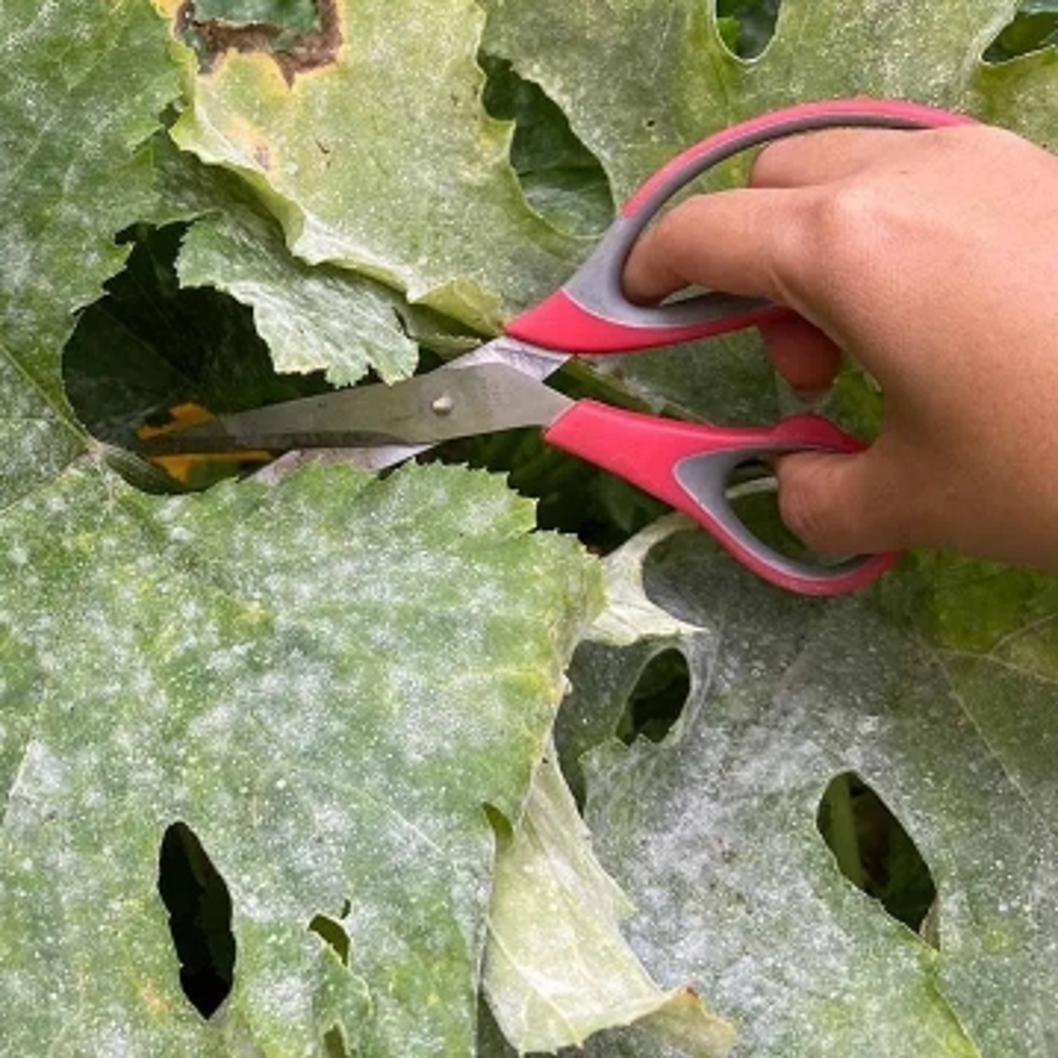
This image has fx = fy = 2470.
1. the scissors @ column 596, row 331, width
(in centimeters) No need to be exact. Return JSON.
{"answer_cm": 8}
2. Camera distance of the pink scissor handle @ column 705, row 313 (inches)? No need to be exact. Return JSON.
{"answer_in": 22}
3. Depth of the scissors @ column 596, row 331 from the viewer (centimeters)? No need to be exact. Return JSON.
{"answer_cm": 57}
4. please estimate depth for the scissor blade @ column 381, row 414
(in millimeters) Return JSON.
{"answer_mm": 573}
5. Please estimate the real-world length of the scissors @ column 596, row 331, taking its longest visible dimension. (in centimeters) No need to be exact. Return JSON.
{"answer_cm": 20}
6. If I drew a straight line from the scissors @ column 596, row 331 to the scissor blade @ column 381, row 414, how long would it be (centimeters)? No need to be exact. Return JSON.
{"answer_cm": 5}
